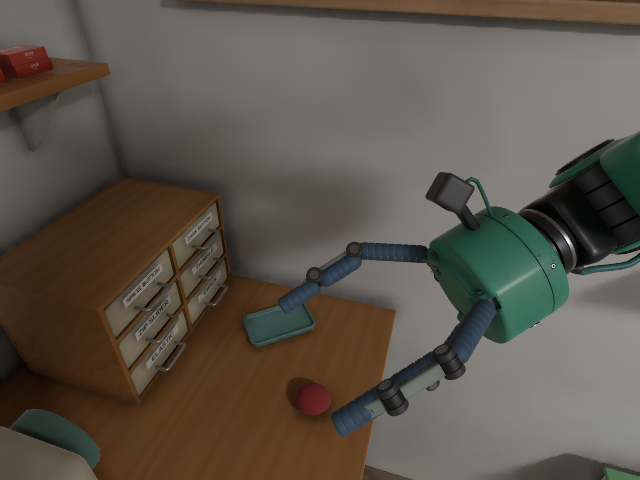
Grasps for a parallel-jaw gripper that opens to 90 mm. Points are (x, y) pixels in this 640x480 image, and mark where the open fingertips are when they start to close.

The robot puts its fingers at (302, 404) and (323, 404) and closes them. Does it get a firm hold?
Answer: No

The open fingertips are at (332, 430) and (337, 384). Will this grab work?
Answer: No

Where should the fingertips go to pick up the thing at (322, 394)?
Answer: [[289, 404], [336, 404]]

